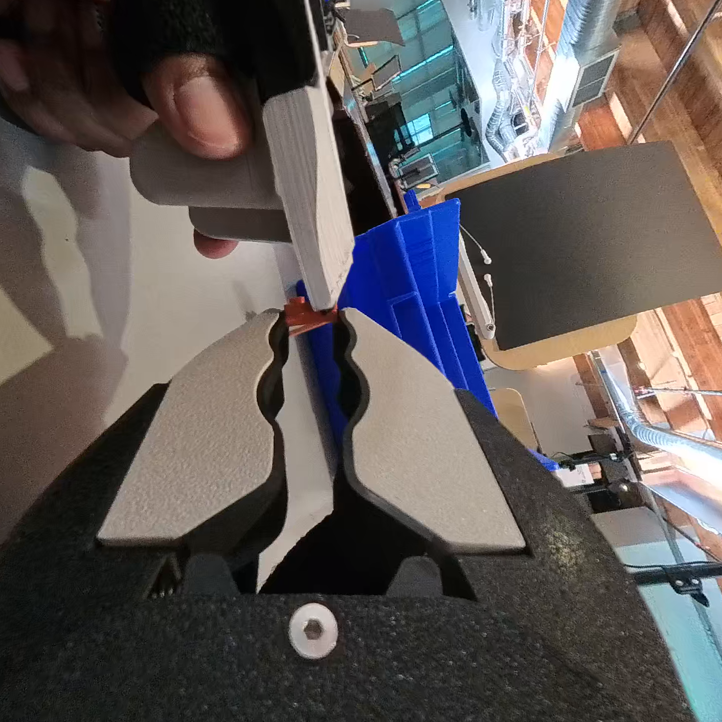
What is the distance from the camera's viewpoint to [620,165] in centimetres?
74.8

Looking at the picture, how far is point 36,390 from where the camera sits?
0.388 ft

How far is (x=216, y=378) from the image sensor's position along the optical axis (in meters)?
0.093

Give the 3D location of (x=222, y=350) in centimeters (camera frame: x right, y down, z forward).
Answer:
(-3.6, -0.3, 10.3)

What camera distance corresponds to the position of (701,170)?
412.4cm

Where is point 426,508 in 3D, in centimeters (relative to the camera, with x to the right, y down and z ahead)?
(1.0, 2.4, 7.2)

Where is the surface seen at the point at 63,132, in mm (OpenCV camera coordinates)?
(-108, -83, 134)

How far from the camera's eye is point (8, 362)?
0.113m

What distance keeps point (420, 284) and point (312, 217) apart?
39.6 cm

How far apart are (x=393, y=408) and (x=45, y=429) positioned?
0.358ft

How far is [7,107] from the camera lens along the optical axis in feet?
0.439

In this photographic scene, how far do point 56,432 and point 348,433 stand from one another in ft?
0.334

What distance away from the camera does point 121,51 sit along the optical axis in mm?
96

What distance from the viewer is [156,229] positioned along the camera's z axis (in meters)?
0.199

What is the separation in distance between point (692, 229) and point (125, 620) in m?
0.949

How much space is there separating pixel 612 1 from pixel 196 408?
4684 millimetres

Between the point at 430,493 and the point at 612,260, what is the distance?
2.544 feet

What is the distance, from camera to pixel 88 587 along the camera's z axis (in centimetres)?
5.4
